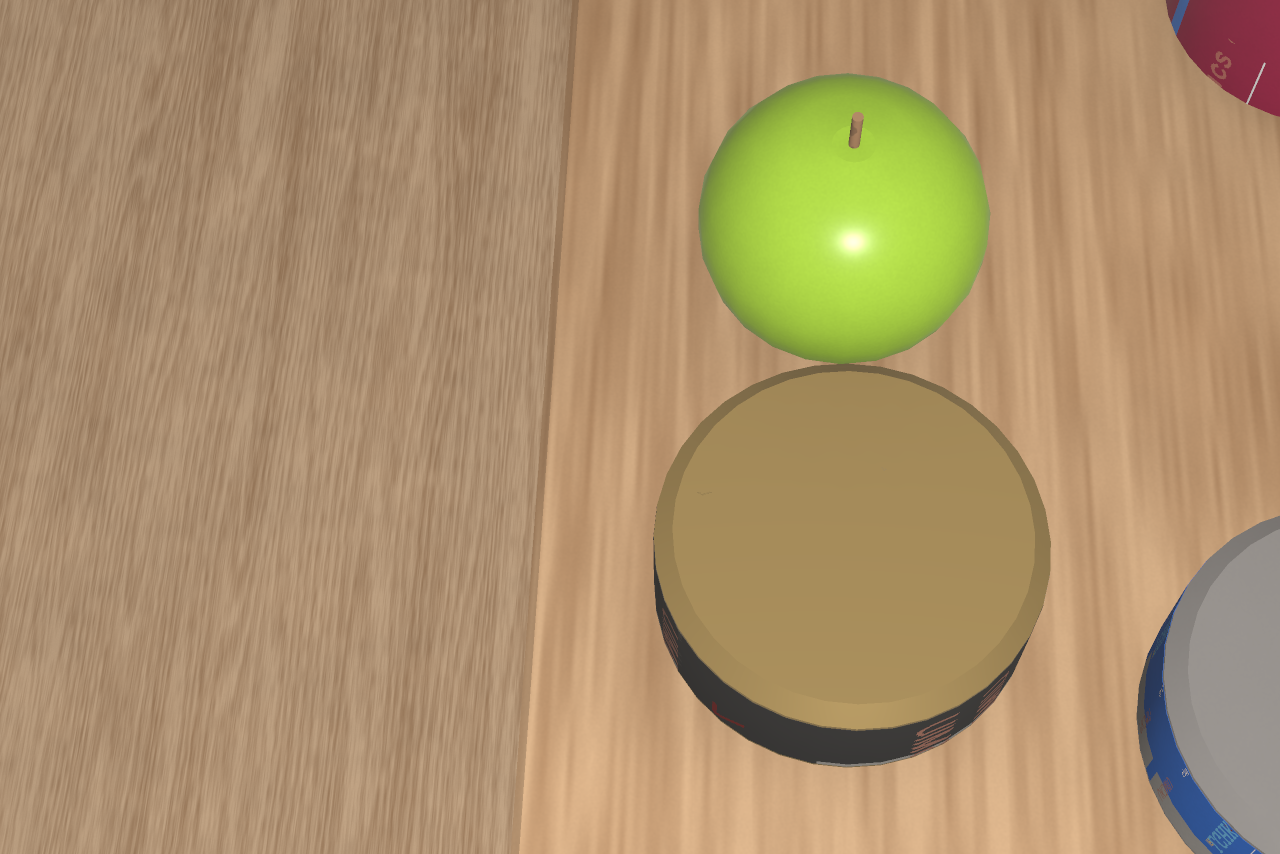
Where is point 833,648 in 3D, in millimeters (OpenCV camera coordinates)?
(40, 46, 413)

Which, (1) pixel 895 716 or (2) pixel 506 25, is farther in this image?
(2) pixel 506 25

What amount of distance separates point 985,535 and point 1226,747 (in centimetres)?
6.5

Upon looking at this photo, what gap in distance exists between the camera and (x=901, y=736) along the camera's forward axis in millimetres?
417

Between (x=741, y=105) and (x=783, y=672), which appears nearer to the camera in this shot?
(x=783, y=672)

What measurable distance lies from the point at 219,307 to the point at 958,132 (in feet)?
3.287

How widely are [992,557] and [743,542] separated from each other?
5.3 cm

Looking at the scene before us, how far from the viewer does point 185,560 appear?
1301 millimetres

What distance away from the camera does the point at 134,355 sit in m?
1.369

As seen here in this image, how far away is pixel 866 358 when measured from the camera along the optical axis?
0.458 m

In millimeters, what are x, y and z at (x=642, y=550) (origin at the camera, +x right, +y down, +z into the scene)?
(1, 29, 461)

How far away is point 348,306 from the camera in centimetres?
138.4

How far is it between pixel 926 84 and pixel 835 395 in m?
0.118

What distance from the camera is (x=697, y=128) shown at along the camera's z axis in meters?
0.513

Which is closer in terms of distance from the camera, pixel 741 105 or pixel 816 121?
pixel 816 121

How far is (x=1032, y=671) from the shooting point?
44.7 centimetres

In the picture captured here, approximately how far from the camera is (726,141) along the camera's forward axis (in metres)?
0.456
